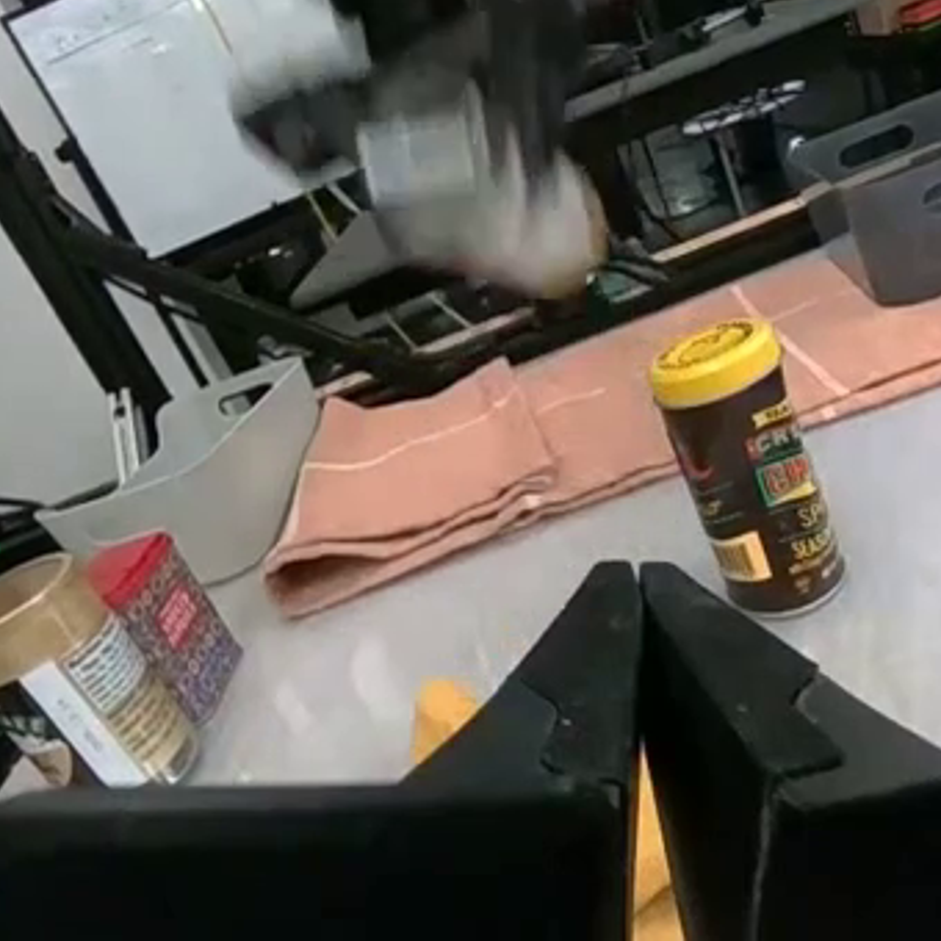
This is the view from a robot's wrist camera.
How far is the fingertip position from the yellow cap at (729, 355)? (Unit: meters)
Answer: 0.22 meters
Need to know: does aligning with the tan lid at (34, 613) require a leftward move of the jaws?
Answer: yes
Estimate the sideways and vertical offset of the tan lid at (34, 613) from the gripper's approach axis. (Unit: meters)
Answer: 0.22 meters left / 0.13 meters down
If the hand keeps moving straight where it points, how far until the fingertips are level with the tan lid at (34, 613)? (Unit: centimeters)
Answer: 22 centimeters
